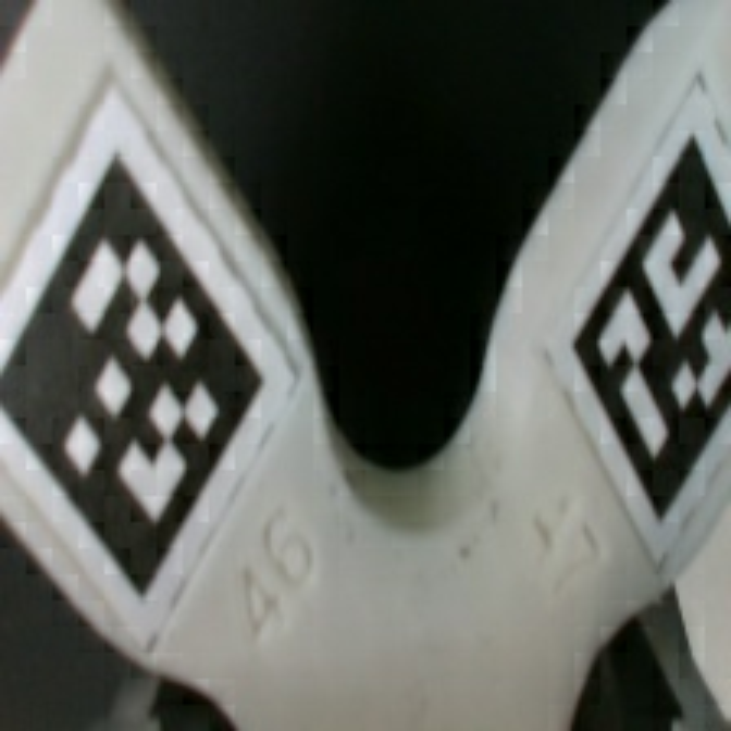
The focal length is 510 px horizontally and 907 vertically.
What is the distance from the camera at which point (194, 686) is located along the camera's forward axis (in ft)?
0.21

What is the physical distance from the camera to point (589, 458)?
0.06m

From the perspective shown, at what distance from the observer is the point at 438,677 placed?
68mm

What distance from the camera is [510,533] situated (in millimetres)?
65

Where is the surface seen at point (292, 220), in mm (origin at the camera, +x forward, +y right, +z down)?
(95, -15, -14)

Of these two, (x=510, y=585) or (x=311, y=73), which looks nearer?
(x=510, y=585)

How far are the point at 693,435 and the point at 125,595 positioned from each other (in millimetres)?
70

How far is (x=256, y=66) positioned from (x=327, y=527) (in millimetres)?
51

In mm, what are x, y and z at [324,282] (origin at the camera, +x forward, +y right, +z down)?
(98, -9, -8)

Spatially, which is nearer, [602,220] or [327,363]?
[602,220]

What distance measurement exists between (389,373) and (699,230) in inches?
2.18

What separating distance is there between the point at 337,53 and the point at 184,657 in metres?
0.06

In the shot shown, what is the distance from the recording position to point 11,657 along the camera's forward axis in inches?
4.10

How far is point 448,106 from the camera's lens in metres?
0.10

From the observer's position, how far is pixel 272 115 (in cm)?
9.2

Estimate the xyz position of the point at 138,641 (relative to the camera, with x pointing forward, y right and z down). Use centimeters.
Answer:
(6.2, -2.8, 1.9)

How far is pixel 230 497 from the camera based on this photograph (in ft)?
0.20

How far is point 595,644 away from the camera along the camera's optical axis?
7.0 cm

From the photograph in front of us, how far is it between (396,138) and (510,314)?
39 millimetres

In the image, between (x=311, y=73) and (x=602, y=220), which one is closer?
(x=602, y=220)
